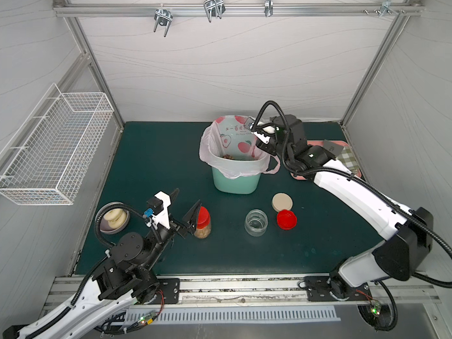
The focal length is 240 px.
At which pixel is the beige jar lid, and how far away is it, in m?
(281, 201), 0.942 m
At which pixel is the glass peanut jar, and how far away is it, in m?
(256, 221), 0.904 m
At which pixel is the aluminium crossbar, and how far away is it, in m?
(362, 9), 0.813 m
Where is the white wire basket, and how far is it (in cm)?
(53, 156), 70.2 cm
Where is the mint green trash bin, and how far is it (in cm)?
(248, 184), 93.3 cm
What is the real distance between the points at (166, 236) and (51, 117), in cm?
51.3
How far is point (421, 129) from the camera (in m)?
0.801
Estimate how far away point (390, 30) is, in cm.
90.0
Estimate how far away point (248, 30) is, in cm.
90.8
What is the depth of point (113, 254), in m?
0.495
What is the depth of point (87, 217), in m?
0.958
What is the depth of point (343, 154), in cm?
109.7
